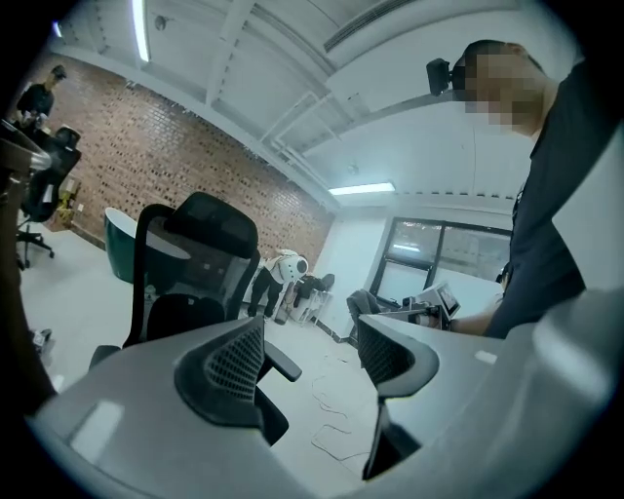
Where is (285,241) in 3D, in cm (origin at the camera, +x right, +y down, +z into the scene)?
(-54.3, -11.9, 290.2)

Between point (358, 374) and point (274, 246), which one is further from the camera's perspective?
point (274, 246)

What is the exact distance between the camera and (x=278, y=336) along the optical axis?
74.02 inches

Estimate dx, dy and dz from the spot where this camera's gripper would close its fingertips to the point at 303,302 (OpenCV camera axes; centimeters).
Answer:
(-16.5, 95.5, 245.8)

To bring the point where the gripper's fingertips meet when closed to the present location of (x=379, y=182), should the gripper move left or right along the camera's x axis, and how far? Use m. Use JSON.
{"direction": "right", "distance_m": 0.923}

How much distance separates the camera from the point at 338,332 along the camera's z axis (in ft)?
7.986

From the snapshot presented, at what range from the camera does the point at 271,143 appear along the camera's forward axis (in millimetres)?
2047

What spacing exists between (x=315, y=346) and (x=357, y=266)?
1575 mm

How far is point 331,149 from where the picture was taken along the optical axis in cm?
208.0

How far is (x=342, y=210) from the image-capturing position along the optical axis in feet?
11.533

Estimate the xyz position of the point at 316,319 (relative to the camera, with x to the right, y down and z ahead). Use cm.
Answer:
(8.1, 146.9, 281.6)

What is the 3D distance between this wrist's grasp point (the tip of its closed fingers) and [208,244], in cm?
56.1

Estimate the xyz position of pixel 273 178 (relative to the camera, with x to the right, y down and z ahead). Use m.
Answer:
(-0.717, -1.263, 2.525)

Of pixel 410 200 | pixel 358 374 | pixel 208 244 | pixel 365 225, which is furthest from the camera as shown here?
pixel 365 225

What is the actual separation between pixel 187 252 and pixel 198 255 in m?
0.042

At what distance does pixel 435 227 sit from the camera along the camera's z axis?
218.8 cm

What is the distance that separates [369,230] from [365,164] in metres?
1.252

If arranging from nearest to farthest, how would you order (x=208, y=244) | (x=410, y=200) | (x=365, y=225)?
(x=208, y=244), (x=410, y=200), (x=365, y=225)

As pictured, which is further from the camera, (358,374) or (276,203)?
(276,203)

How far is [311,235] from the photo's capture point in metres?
3.308

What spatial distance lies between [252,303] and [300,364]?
3.666 ft

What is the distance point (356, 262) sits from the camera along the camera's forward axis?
274.9cm

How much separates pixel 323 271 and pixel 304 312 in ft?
3.315

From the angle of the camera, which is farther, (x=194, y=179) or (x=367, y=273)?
(x=367, y=273)

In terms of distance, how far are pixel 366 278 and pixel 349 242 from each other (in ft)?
2.838

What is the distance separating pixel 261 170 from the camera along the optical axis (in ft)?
7.717

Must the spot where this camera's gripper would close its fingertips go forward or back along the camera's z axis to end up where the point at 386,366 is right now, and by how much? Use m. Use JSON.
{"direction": "back", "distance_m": 0.051}
